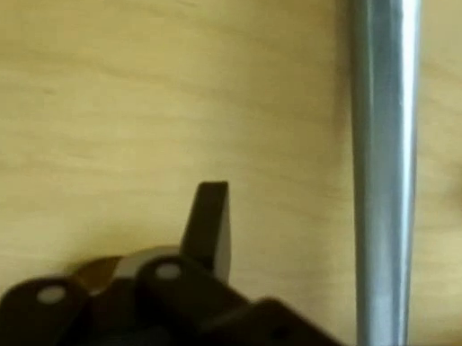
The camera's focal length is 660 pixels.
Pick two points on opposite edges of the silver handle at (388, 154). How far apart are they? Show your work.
Physical size ≈ 2.0 cm
Opposite edges: (353, 154), (415, 154)
Size in pixels = 415 − 353 = 62 px
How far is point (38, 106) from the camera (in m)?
0.216
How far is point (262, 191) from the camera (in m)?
0.240
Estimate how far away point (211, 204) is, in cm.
13.9
